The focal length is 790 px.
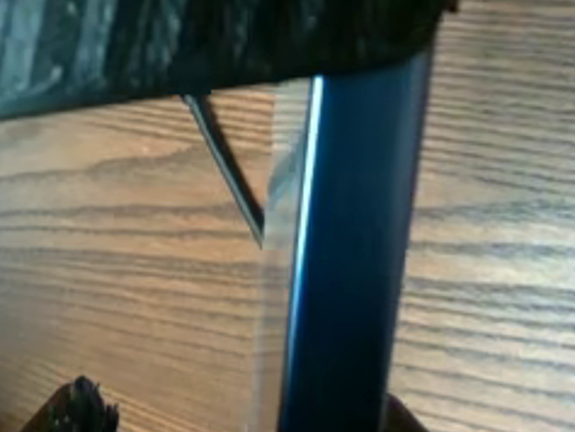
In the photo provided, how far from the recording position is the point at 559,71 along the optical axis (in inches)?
7.03

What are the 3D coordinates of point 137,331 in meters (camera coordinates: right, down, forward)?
(-0.058, 0.044, 0.305)

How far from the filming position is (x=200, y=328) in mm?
286

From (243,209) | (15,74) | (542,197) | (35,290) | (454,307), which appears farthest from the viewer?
(35,290)

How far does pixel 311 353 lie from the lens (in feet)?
0.23

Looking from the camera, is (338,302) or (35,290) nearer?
(338,302)

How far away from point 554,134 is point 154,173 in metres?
0.13

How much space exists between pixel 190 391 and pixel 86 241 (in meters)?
0.07

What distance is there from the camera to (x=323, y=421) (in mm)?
74

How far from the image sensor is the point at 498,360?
22.4cm

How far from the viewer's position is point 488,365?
0.23m

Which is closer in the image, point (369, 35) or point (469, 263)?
point (369, 35)

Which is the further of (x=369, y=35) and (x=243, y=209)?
(x=243, y=209)

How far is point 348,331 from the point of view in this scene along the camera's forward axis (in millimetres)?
71

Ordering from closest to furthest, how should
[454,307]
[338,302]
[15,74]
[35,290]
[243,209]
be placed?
[15,74]
[338,302]
[454,307]
[243,209]
[35,290]

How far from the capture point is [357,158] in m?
0.07

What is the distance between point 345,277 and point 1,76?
0.128 ft

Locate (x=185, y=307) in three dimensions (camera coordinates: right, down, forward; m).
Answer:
(-0.037, 0.032, 0.284)

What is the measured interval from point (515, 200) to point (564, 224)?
1.3cm

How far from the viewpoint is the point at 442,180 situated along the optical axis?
207mm

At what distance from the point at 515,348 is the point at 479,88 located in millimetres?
74

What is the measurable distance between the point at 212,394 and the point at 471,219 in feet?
0.44

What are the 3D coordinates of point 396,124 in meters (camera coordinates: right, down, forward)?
(0.009, -0.008, 0.065)
